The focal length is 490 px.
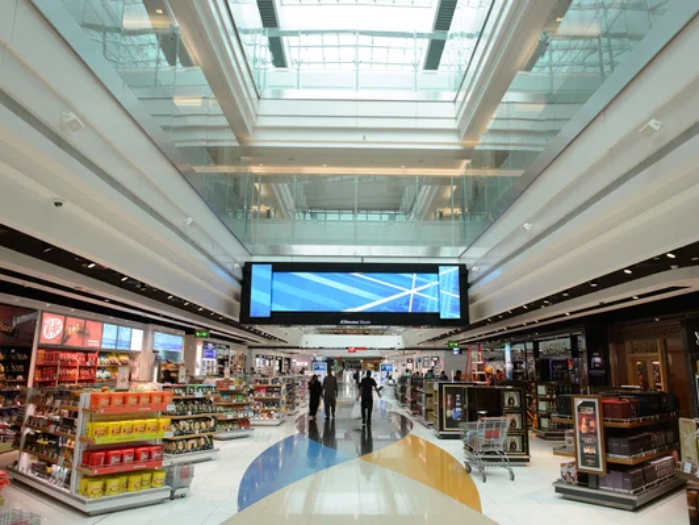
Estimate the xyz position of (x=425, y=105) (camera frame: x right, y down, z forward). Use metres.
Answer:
(2.13, -4.41, 13.88)

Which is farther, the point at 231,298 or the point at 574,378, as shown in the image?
the point at 574,378

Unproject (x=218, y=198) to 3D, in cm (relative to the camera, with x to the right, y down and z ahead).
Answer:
(-262, -129, 997)

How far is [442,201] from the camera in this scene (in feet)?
40.7

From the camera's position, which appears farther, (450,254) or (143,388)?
(450,254)

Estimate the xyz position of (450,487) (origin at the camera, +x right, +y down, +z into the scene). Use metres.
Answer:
(1.56, 3.47, 7.62)

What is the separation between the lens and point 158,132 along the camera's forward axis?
264 inches

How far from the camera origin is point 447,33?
525 inches

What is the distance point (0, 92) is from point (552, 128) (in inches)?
256

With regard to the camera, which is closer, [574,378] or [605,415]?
[605,415]

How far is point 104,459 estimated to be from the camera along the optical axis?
21.4ft

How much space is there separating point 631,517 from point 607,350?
7.61 m

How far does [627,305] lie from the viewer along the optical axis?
10.2 metres

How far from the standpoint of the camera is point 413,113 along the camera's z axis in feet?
45.2

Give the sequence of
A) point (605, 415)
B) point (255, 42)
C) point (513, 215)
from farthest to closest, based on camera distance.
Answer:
point (255, 42) > point (513, 215) > point (605, 415)

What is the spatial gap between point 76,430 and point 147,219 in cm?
300

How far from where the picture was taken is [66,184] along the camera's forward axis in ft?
16.5

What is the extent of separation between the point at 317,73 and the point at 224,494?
1130cm

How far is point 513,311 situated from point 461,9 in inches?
312

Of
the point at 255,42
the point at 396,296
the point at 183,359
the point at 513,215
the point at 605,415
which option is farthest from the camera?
the point at 183,359

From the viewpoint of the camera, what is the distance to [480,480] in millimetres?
8149

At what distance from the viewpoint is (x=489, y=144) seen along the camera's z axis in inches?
426

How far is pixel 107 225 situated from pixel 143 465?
10.8 ft
